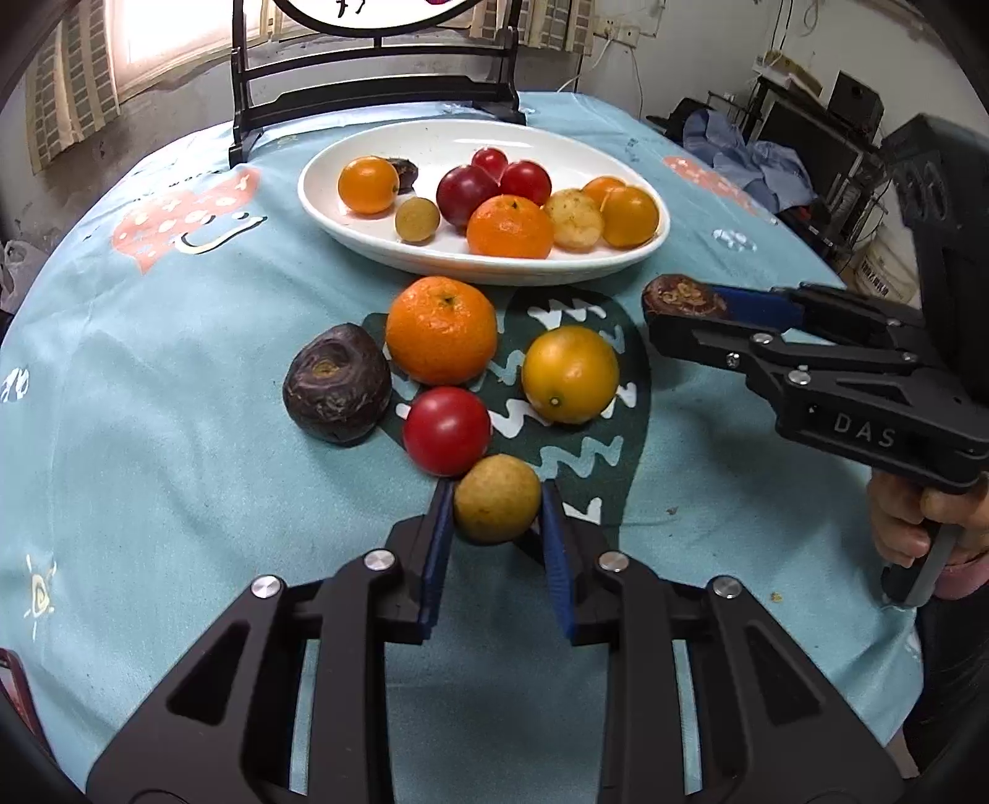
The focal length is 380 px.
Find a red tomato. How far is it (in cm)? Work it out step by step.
Location: (447, 430)
Opposite edges: (433, 475), (462, 388)
Apparent span = √((462 - 433)² + (475 - 388)²) = 92 px
True span ≈ 3.1 cm
Depth = focal length × true span / apparent span = 380 × 3.1 / 92 = 12.8 cm
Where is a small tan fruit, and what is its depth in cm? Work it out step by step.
Location: (498, 506)
Opposite edges: (463, 537), (530, 466)
Apparent span = √((530 - 463)² + (537 - 466)²) = 98 px
True span ≈ 3.1 cm
Depth = focal length × true span / apparent span = 380 × 3.1 / 98 = 12.0 cm
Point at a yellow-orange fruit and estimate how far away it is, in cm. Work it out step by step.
Location: (569, 375)
Opposite edges: (534, 410), (604, 339)
Apparent span = √((604 - 534)² + (410 - 339)²) = 100 px
True span ≈ 3.8 cm
Depth = focal length × true span / apparent span = 380 × 3.8 / 100 = 14.4 cm
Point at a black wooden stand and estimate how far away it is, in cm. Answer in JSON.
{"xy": [371, 93], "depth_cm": 34.6}
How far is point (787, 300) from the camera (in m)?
0.131
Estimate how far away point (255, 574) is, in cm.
10.1
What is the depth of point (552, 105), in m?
0.495
